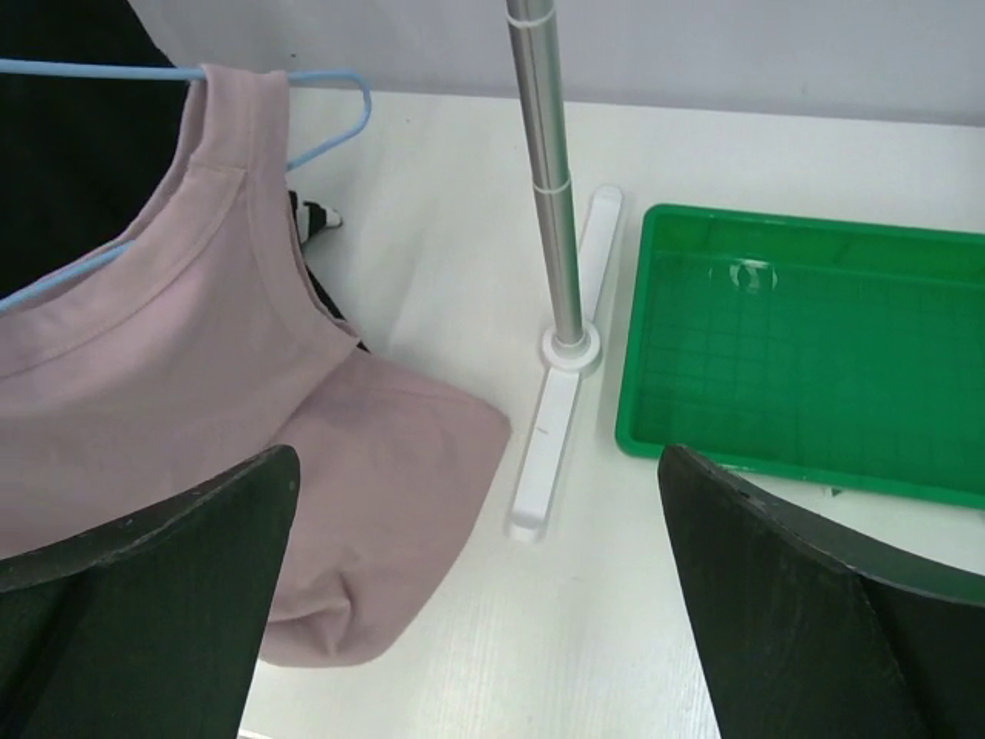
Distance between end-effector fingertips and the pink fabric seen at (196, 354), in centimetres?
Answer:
~24.6 cm
